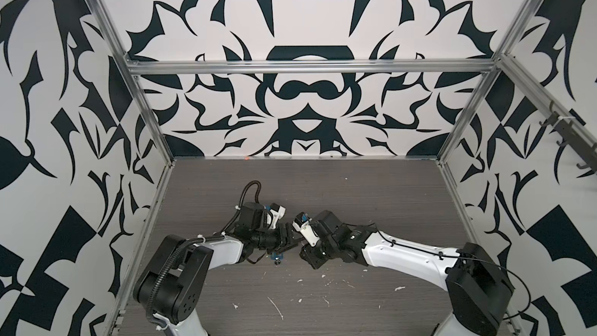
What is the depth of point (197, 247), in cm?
51.5
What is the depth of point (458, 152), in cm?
119.8
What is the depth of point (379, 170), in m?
1.25
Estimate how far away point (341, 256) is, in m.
0.65
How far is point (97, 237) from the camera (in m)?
0.84
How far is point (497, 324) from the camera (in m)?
0.45
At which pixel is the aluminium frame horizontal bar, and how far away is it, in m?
(478, 65), 0.965 m
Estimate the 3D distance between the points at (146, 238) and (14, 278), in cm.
47.0
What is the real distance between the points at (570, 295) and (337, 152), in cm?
86.0
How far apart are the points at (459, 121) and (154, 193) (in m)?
1.26
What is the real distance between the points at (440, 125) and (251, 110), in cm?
75.1
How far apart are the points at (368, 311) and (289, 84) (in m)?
0.79
